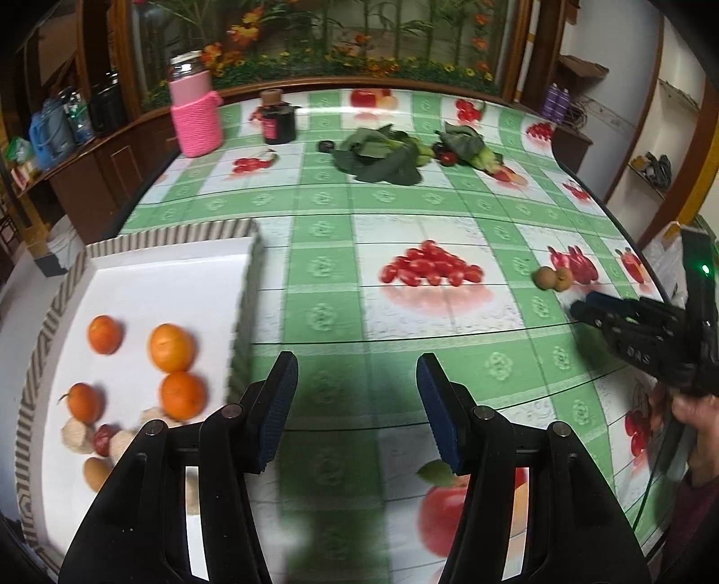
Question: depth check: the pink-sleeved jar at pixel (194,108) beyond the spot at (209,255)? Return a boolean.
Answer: True

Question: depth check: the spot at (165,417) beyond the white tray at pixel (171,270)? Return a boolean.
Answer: False

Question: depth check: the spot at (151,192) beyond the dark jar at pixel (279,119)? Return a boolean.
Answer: False

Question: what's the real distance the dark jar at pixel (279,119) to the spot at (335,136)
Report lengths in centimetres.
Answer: 10.1

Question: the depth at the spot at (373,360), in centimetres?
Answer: 18.1

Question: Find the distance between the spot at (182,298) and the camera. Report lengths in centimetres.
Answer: 19.8

